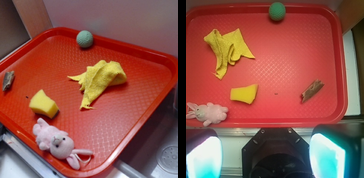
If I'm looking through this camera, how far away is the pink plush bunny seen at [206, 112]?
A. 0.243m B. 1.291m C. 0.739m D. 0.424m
A.
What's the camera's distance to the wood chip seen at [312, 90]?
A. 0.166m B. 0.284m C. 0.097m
B.
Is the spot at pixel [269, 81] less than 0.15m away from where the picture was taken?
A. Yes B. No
B.
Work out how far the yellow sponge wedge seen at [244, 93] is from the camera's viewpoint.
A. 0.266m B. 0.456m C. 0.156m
A.
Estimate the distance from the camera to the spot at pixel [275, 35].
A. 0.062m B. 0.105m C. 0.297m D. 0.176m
C.
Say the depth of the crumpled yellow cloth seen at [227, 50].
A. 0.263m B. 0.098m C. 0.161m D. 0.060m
A.
